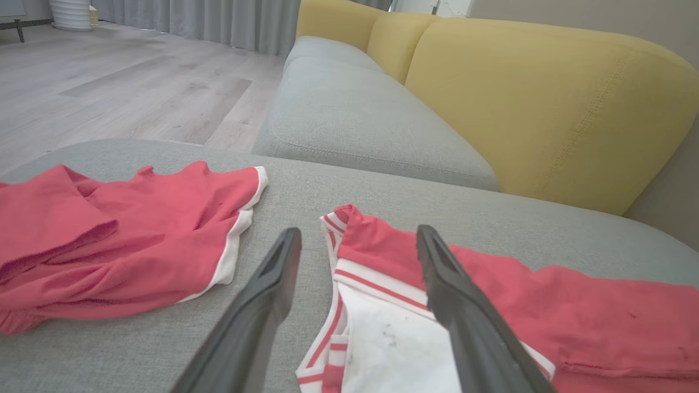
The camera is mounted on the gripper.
Q: Say the depth of the spot at (602, 343). Give it in inches. Digits only.
A: 7.7
Q: Give the range difference of the yellow backrest seen at (542, 101) relative to the spot at (250, 364). Give it in inches. Digits only.
A: 23.3
Q: Quick one: depth of the wooden floor seen at (123, 84) (inches)? Digits only.
A: 62.7
Q: How far into the scene is the spot at (674, 83), counting from the camera (inches)? Digits only.
A: 20.7
Q: Which one's further back, the spot at (107, 93) or the spot at (73, 212)?
A: spot at (107, 93)
